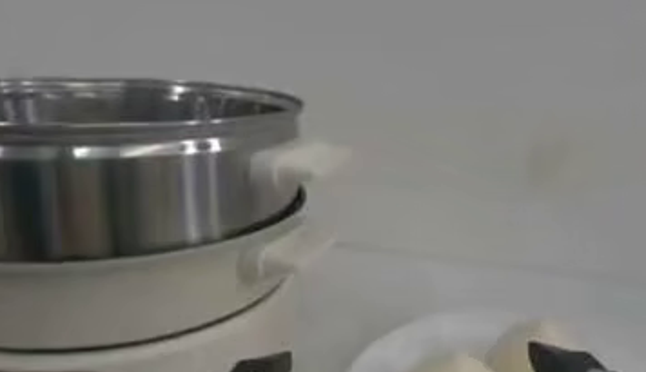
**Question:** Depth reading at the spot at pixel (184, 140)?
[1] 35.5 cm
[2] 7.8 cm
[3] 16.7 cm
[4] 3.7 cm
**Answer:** 1

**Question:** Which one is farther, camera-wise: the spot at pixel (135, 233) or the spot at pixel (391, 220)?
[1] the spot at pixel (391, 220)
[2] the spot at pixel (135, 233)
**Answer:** 1

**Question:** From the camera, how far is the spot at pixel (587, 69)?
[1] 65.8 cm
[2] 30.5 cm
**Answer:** 1

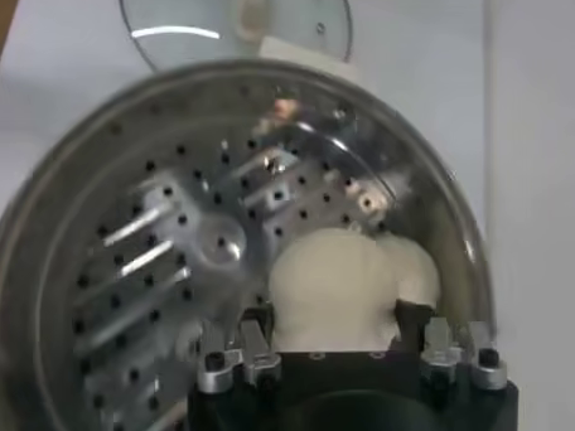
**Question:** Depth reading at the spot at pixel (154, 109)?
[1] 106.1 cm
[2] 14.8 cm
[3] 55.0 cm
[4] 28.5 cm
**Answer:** 4

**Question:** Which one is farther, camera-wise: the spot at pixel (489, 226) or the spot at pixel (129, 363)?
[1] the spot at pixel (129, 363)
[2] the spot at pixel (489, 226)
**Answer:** 2

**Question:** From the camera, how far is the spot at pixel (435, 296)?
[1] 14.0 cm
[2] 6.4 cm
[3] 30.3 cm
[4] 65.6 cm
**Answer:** 3

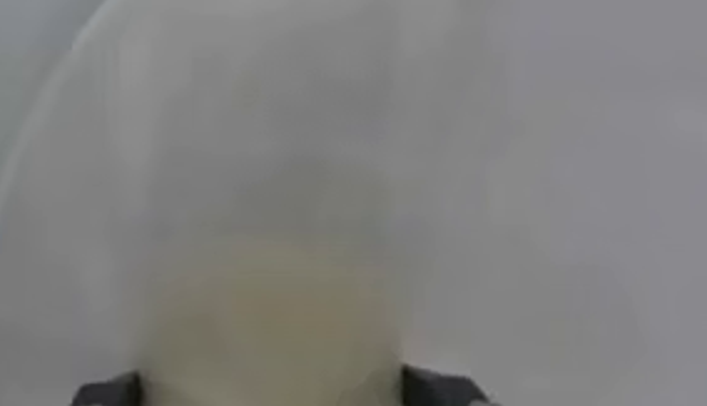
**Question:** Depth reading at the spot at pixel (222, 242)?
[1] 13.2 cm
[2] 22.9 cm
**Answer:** 2

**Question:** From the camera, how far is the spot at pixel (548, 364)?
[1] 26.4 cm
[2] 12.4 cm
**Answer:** 1

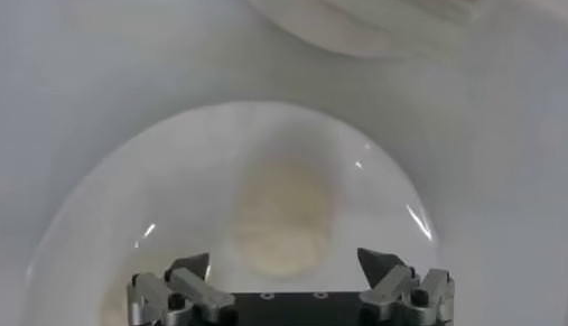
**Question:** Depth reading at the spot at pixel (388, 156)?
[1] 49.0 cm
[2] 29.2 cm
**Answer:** 2

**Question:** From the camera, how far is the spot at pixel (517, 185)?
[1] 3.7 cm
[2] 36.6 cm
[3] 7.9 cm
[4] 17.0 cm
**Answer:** 2

